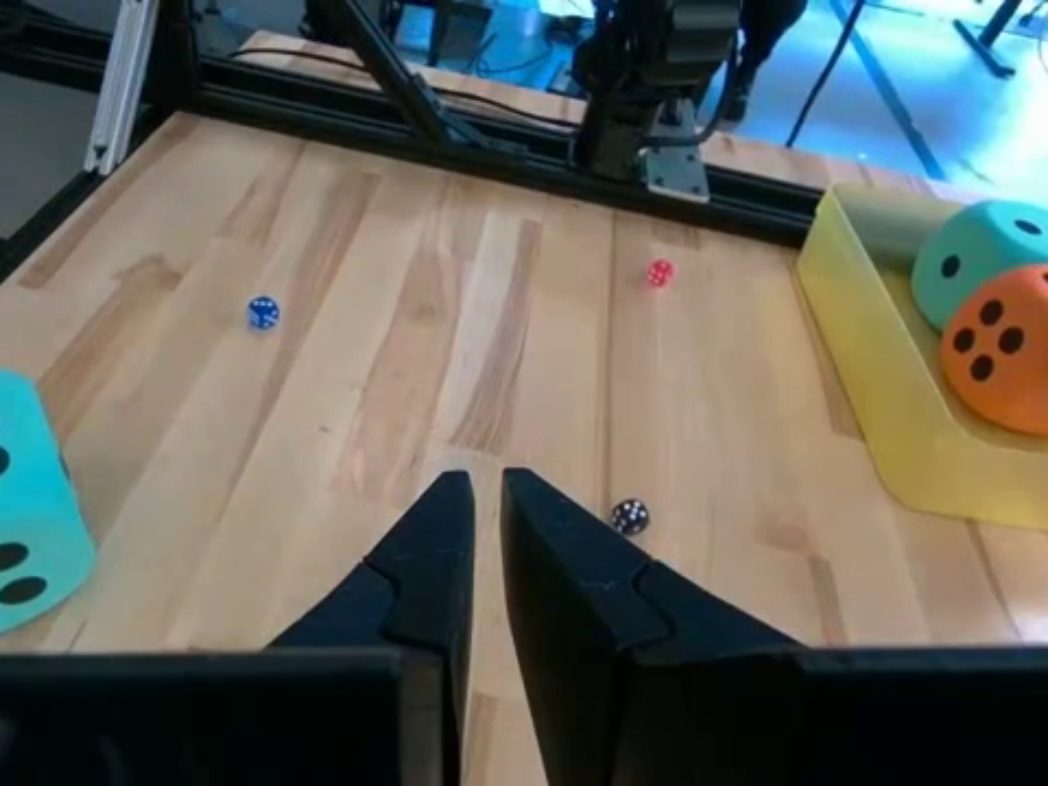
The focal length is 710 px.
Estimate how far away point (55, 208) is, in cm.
48.1
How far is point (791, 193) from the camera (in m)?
0.591
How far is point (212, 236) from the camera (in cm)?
48.2
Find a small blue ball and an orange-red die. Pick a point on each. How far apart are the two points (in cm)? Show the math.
Small blue ball: pixel (265, 313), depth ≈ 42.8 cm
Orange-red die: pixel (1011, 330), depth ≈ 42.5 cm
Offset in the image plane ≈ 45.1 cm
Depth offset = 42.8 - 42.5 = 0.3 cm
Straight-line distance = √(offset in the image plane² + depth offset²) = √(45.1² + 0.3²) = 45.1 cm
